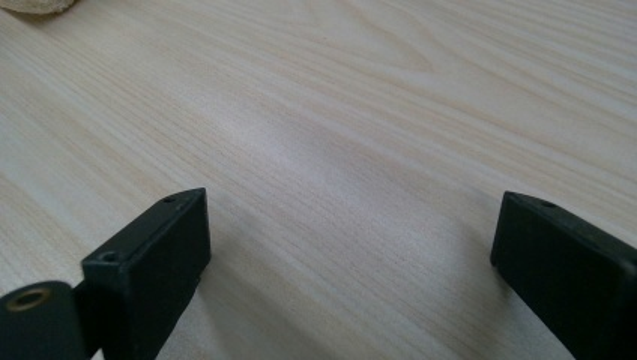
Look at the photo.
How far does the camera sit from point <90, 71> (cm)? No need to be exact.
14
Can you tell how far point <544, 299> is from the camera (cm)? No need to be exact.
7
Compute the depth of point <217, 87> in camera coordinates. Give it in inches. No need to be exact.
5
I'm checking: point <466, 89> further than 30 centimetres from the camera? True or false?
False.
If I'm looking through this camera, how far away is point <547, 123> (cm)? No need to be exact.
12
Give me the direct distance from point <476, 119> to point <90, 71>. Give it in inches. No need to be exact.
6
